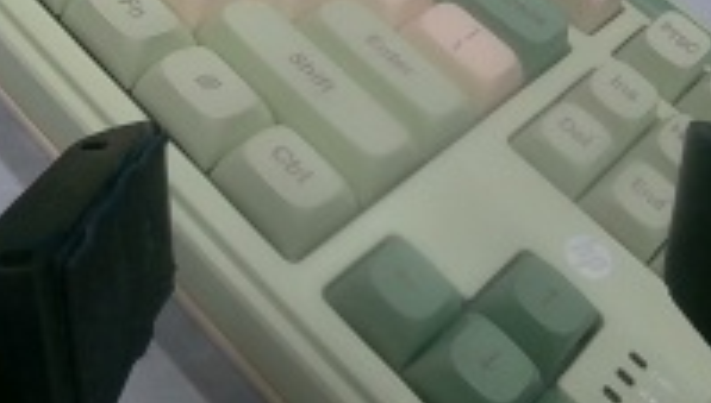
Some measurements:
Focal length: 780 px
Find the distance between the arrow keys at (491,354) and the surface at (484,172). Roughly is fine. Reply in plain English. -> The surface at (484,172) lies at a distance from the arrow keys at (491,354) of about 43 millimetres.
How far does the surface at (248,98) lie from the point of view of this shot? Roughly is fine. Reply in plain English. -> Relative to the camera, the surface at (248,98) sits at a depth of 147 millimetres.
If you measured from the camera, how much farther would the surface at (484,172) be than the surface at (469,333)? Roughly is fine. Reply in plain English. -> The depth of the surface at (484,172) exceeds that of the surface at (469,333) by 28 millimetres.
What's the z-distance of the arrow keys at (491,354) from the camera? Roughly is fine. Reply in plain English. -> From where the picture was taken, the arrow keys at (491,354) is about 131 millimetres away.
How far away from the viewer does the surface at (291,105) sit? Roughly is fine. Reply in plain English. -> Looking through the camera, the surface at (291,105) is about 150 millimetres away.
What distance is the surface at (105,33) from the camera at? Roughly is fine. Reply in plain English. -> The range from the camera to the surface at (105,33) is 149 millimetres.
